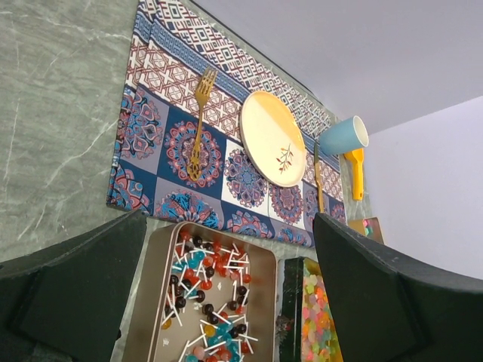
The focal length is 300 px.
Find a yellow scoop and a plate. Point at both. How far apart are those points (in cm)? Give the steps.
Yellow scoop: at (358, 156), depth: about 85.0 cm
Plate: at (272, 139), depth: about 61.2 cm
Offset in the image plane: about 27.3 cm
Depth offset = 85.0 - 61.2 = 23.8 cm
Straight-line distance = sqrt(offset in the image plane^2 + depth offset^2) = sqrt(27.3^2 + 23.8^2) = 36.2 cm
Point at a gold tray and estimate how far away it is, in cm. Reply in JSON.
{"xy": [146, 335], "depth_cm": 29.8}
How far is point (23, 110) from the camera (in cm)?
30.5
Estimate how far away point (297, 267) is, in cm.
50.5
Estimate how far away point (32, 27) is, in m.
0.33
